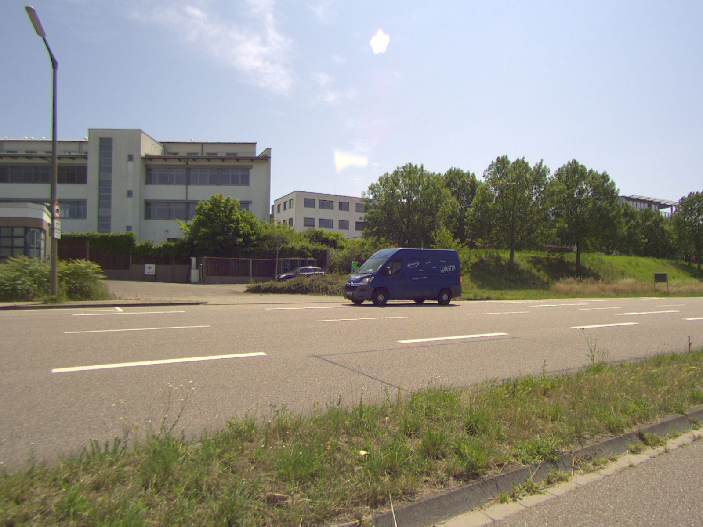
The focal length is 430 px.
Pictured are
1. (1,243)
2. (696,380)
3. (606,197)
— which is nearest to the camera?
(696,380)

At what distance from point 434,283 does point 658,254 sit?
55.5 m

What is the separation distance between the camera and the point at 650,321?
1291 centimetres

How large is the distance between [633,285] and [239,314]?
3295cm

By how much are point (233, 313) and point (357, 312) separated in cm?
372

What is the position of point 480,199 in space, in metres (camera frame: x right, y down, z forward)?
(12.07, -5.78, 41.14)

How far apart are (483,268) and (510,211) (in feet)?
21.5

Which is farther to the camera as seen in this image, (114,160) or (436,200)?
(114,160)

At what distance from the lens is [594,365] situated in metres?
5.99

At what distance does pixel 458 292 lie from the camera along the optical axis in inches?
790

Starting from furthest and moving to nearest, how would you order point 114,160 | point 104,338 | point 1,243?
point 114,160 → point 1,243 → point 104,338

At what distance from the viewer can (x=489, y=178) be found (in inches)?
1504

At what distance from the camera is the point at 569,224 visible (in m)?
43.2

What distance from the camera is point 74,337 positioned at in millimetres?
7782

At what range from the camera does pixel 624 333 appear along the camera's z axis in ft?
34.3

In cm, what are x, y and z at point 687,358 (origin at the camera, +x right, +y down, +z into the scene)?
(507, 137, 667)

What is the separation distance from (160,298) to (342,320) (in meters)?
9.22

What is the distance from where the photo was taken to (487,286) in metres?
29.8

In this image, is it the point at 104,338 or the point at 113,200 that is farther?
the point at 113,200

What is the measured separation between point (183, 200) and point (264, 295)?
34.3m

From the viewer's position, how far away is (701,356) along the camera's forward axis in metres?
6.76

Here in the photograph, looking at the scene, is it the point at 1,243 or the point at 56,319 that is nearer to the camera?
the point at 56,319

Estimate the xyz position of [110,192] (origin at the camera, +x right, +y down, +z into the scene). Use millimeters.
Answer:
(-27503, -7817, 48720)
